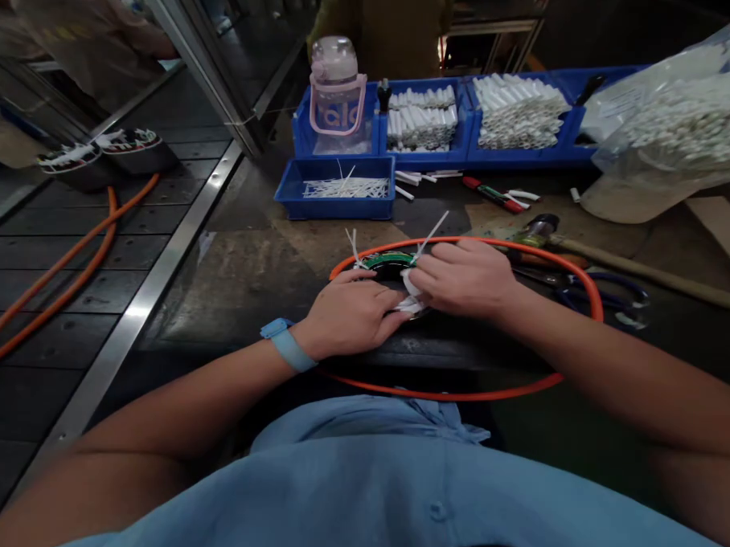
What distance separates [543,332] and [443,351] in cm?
13.8

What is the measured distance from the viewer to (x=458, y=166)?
0.479 metres

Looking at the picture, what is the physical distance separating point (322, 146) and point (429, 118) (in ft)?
0.702

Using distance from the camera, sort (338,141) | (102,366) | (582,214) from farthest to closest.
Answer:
(338,141) → (582,214) → (102,366)

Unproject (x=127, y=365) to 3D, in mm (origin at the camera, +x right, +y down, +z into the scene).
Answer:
(-323, 167, 332)

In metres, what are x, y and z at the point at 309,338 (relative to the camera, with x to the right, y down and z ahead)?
(-0.053, 0.083, 0.238)

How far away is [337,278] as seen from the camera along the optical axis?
0.267 m

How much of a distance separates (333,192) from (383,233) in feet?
0.495

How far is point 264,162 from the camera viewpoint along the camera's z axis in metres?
0.568

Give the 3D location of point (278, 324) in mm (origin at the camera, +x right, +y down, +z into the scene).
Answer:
(-86, 67, 245)

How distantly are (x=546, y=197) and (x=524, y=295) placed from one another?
0.345 meters

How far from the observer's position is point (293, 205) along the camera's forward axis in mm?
425

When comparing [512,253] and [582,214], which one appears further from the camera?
[582,214]

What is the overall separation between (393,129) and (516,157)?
0.233 m

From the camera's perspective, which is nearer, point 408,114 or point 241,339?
point 241,339

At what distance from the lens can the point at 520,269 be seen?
1.232 ft

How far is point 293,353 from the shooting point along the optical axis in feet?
0.744

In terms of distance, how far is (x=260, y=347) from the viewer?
0.792 feet

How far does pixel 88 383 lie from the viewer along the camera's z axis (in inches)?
12.79

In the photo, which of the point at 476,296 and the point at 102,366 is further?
the point at 102,366

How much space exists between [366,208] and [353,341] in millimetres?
305

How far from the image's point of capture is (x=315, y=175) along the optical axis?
0.539 meters

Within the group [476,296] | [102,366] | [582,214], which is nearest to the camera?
[476,296]
